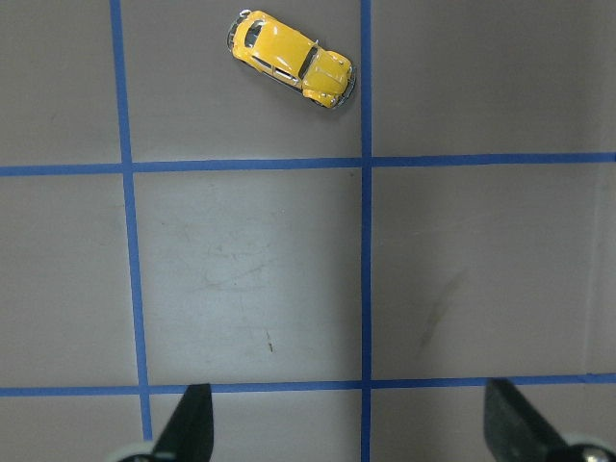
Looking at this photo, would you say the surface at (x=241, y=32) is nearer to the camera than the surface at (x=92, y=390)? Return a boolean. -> True
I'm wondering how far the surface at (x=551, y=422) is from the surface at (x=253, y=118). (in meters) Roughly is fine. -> 0.46 m
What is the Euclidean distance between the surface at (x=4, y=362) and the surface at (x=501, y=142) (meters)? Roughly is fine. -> 0.58 m
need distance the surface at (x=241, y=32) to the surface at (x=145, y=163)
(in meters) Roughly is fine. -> 0.16 m
